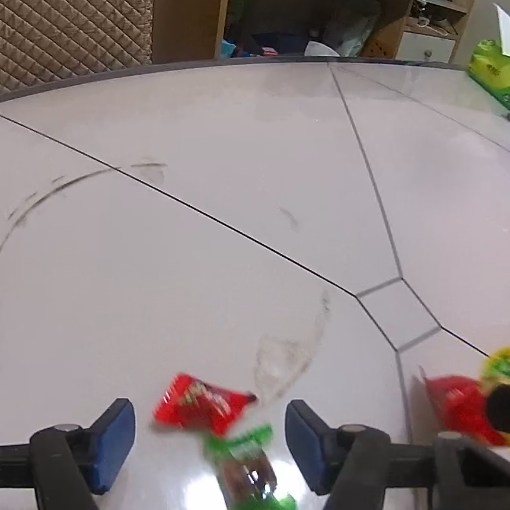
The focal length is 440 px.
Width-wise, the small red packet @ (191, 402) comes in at 0.8 inches.
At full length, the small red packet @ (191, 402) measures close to 1.5 inches.
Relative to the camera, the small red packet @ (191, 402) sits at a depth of 7.8 inches.
